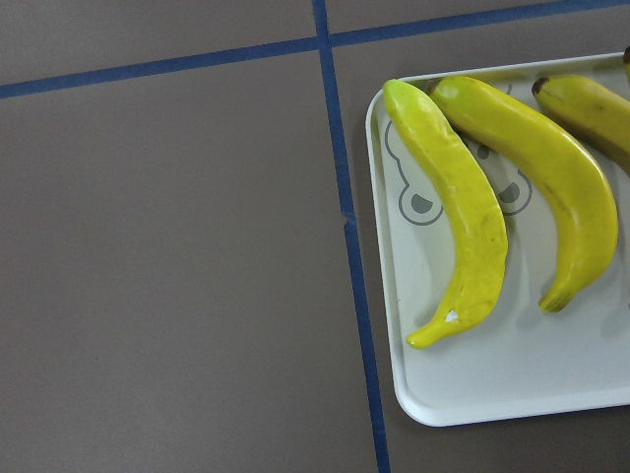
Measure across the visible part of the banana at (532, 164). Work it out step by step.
Real size ≈ 16.0 cm
Edges: (491, 85), (593, 281)
Size in the image = sqrt((593 - 491)^2 + (281 - 85)^2) = 221 px
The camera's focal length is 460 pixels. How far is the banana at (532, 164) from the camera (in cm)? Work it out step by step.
Distance from the camera = focal length * real size / size in the image = 460 * 16.0 / 221 = 33.3 cm
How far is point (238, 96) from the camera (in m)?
0.354
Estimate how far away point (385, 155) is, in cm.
35.4
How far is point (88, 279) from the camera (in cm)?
36.4
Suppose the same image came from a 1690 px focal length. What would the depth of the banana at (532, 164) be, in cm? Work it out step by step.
Distance from the camera = focal length * real size / size in the image = 1690 * 16.0 / 221 = 122.4 cm
